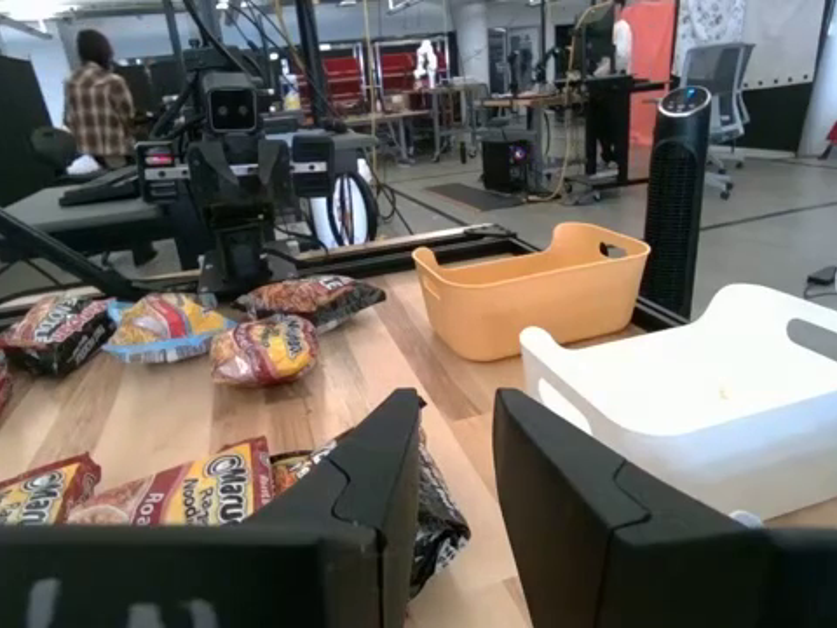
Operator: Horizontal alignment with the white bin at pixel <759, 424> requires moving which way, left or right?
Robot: right
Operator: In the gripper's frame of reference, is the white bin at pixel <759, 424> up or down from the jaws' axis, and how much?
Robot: down: 92 millimetres
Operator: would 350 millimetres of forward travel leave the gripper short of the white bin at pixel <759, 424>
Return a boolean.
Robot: false
